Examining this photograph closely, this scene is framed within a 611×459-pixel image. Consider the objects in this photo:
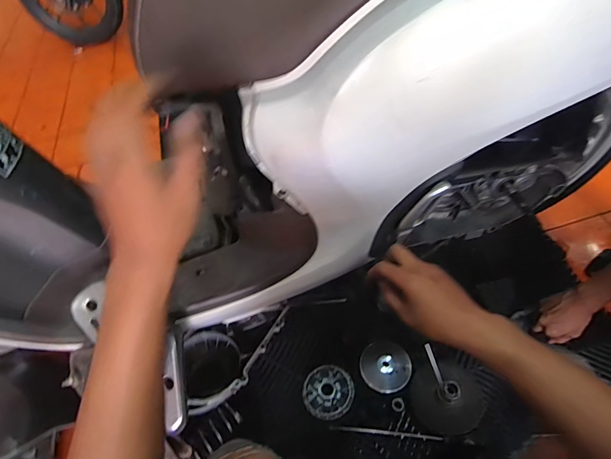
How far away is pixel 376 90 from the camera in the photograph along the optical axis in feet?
1.519

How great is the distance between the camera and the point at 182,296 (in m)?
0.615

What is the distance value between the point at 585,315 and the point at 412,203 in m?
0.495

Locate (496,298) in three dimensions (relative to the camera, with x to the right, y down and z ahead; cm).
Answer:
(45.6, 16.4, 89.4)

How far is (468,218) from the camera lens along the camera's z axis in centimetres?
81.2

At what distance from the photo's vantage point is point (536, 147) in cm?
64.2

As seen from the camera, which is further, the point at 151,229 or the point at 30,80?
the point at 30,80

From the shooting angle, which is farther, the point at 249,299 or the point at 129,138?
the point at 249,299

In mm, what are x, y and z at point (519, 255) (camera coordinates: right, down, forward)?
(522, 64, 915)

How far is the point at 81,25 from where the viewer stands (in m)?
1.819

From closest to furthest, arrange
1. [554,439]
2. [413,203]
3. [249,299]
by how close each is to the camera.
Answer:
1. [554,439]
2. [413,203]
3. [249,299]

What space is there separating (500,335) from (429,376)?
1.399 ft

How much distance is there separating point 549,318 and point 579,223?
0.394 m

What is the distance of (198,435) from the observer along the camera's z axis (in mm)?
736

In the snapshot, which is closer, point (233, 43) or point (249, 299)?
point (233, 43)

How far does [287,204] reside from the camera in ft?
1.783

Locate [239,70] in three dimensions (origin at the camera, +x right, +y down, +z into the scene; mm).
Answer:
(-76, -184, 433)

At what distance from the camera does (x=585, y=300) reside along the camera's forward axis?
72.0cm

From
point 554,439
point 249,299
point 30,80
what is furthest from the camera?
point 30,80

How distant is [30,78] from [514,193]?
6.736 feet

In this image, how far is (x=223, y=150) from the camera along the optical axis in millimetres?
500

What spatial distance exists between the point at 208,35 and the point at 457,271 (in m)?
0.756

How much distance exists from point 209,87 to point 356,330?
2.043ft
